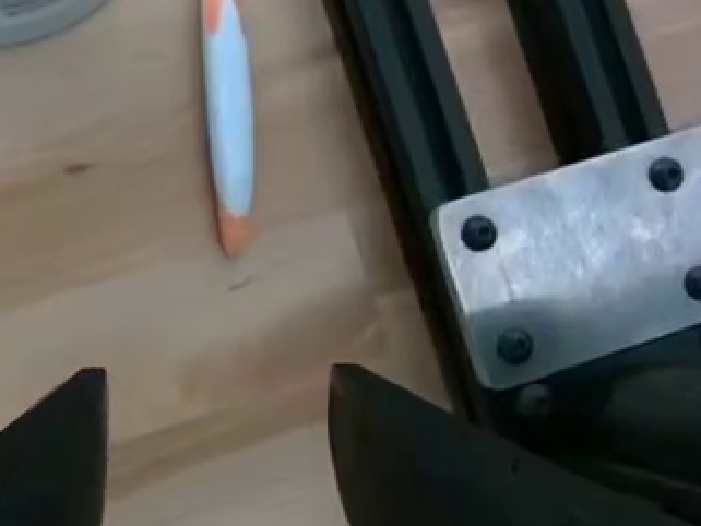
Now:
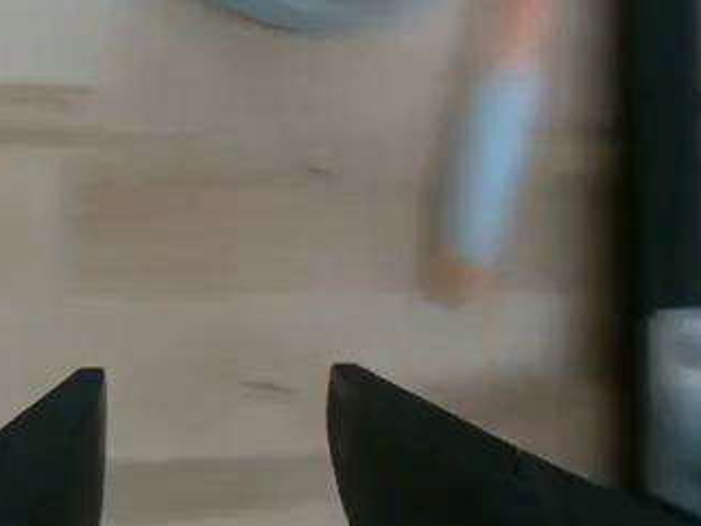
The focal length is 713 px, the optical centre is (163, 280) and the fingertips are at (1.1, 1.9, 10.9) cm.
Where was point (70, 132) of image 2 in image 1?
out of view
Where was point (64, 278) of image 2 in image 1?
out of view
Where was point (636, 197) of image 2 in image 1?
[376, 103]
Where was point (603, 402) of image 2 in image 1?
[411, 303]
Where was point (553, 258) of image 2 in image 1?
[322, 183]
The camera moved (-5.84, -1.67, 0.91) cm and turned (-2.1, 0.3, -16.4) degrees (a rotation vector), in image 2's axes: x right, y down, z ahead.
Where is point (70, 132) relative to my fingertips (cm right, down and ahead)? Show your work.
In image 1: out of view, so can't triangulate
Estimated depth ≈ 18.9 cm
Right of the camera = (x − centre x) × depth ÷ focal length = (70 − 163) × 18.9 ÷ 713 = -2.5 cm
Down from the camera = (y − centre y) × depth ÷ focal length = (132 − 280) × 18.9 ÷ 713 = -3.9 cm
From the fingertips = (right, down, depth) − fingertips = (-2.5, -3.9, 18.9) − (1.1, 1.9, 10.9) = (-3.6, -5.8, 8.0) cm
Between the fingers? no
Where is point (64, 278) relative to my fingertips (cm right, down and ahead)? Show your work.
In image 1: out of view, so can't triangulate
Estimated depth ≈ 18.9 cm
Right of the camera = (x − centre x) × depth ÷ focal length = (64 − 163) × 18.9 ÷ 713 = -2.6 cm
Down from the camera = (y − centre y) × depth ÷ focal length = (278 − 280) × 18.9 ÷ 713 = -0.1 cm
From the fingertips = (right, down, depth) − fingertips = (-2.6, -0.1, 18.9) − (1.1, 1.9, 10.9) = (-3.7, -2.0, 8.0) cm
Between the fingers? no
